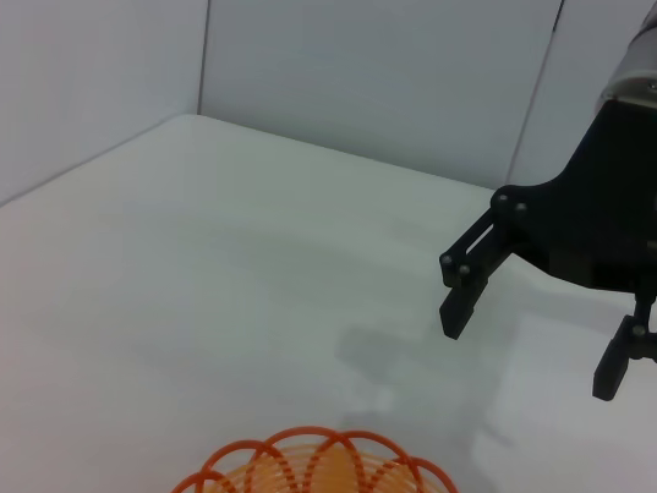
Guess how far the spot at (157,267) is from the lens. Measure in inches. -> 21.8 inches
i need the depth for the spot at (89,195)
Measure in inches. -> 25.2 inches
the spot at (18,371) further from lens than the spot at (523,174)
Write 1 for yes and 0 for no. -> 0
